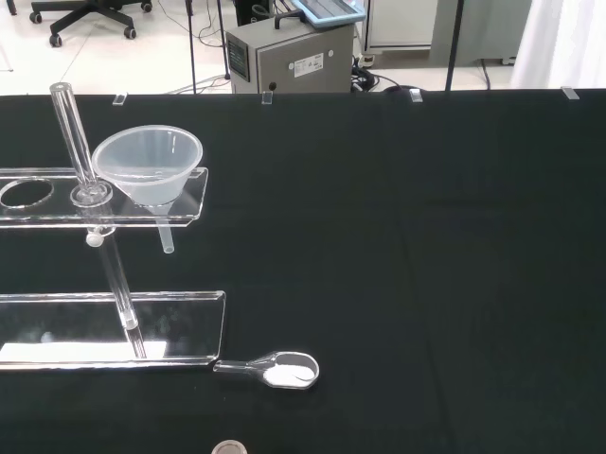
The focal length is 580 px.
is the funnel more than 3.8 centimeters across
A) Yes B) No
A
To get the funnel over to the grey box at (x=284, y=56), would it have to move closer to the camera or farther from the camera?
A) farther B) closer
A
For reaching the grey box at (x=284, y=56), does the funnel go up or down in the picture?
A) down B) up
B
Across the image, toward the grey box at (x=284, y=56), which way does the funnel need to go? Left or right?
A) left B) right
B
